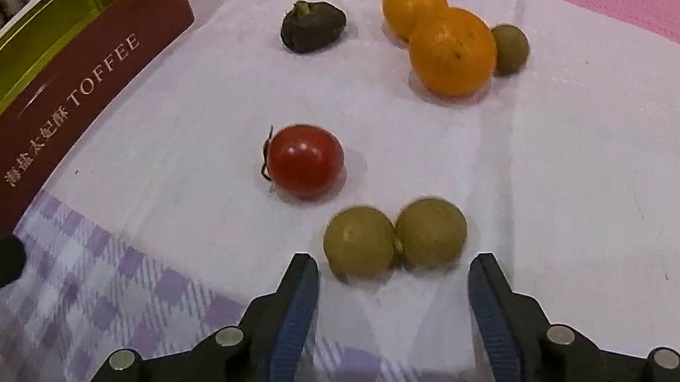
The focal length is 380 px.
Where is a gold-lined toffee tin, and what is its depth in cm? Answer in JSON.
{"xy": [80, 81], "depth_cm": 16.2}
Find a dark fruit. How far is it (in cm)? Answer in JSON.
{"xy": [312, 26], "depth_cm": 18.9}
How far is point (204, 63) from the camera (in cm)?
20.0
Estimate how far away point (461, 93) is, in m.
0.165
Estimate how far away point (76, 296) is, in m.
0.116
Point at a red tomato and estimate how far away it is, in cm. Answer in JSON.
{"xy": [305, 161], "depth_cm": 13.2}
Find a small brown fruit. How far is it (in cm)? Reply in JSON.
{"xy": [509, 47], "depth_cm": 17.2}
